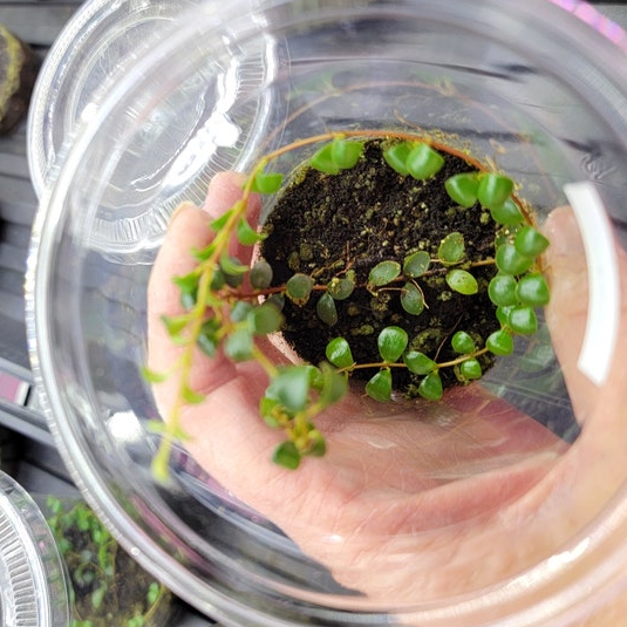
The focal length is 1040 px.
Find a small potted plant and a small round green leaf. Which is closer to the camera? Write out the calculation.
Small potted plant: pixel (359, 281), depth: about 21.7 cm
Small round green leaf: pixel (291, 387), depth: about 17.0 cm
Comparison: 17.0 < 21.7
Closer to the camera: small round green leaf
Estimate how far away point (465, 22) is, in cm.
19.0
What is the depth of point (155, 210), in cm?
23.5
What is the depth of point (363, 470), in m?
0.202
